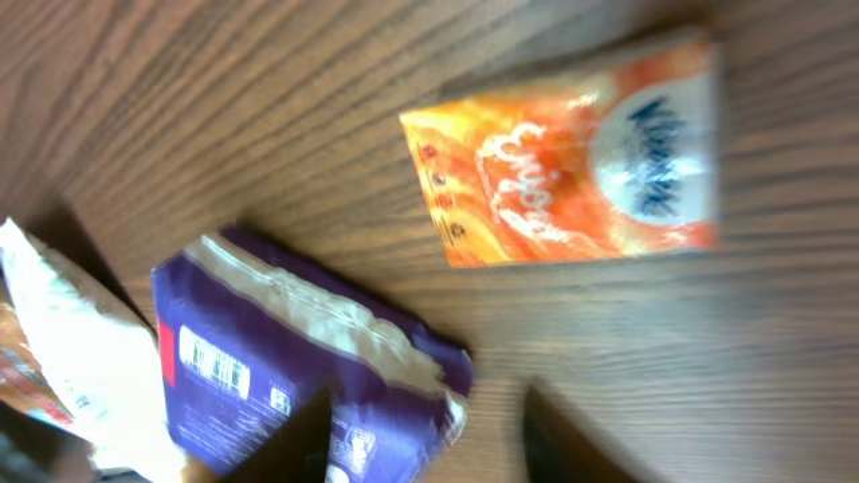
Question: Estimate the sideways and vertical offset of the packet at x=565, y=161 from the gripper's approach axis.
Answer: 3.5cm right, 4.4cm up.

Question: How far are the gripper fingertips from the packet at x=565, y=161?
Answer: 6.6cm.

